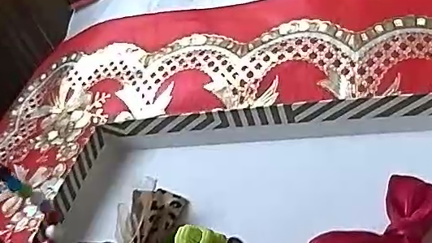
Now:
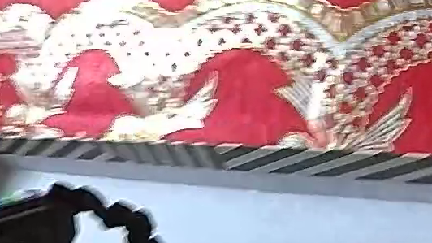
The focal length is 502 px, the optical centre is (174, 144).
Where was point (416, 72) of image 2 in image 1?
[402, 64]
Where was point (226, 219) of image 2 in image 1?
[293, 155]
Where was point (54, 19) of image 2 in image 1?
[149, 53]
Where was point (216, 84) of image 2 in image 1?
[278, 83]
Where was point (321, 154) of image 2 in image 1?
[353, 101]
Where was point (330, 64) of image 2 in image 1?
[350, 64]
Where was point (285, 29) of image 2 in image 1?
[321, 46]
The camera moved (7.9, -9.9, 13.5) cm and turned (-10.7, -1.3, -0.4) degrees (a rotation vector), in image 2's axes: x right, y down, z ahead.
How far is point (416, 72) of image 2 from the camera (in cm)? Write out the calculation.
In image 1: (402, 64)
Lens distortion: too large to triangulate
Depth ≈ 22.4 cm
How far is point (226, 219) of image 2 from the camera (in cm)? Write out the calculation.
In image 1: (293, 155)
Lens distortion: small
Corrected for the turn = (293, 155) rotated by (10.7, 1.3, 0.4) degrees = (307, 61)
Disparity in y = 61 - 219 = -158 px
Pixels from centre = 61 - 144 = -83 px
Depth = (focal length × move down - pixels from centre × move ahead) / disparity = (502 × (-9.9) - (-83) × 13.5) / (-158) = (-4969.8 - (-1120.5)) / (-158) = -3849.3 / (-158) = 24.4 cm
